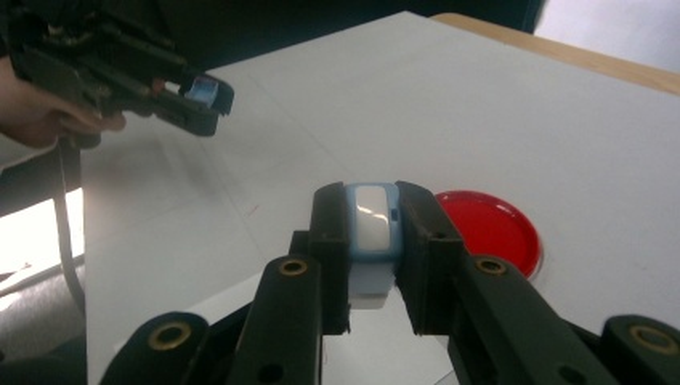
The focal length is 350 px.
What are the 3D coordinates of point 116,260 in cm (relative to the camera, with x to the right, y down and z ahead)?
(-15.4, 4.8, 24.0)

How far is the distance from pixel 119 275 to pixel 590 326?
11.02 inches

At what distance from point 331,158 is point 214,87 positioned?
4.25 inches

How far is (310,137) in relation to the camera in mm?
328

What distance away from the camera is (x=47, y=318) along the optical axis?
3.259 feet

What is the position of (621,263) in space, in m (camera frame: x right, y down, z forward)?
(0.164, 0.042, 0.201)

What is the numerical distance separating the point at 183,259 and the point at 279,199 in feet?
0.260

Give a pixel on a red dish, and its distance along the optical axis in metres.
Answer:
[489,226], 0.214 metres

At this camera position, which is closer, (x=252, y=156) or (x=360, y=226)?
(x=360, y=226)

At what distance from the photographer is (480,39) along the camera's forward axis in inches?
17.97

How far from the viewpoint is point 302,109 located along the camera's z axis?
367 mm

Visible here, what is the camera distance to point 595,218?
8.91 inches

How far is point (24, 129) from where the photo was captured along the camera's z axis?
25.1 cm

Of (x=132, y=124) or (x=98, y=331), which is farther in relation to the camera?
(x=132, y=124)

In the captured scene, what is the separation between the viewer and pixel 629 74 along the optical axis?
393mm

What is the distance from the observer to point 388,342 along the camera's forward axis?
18.1cm

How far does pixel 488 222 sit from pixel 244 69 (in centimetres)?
36.8
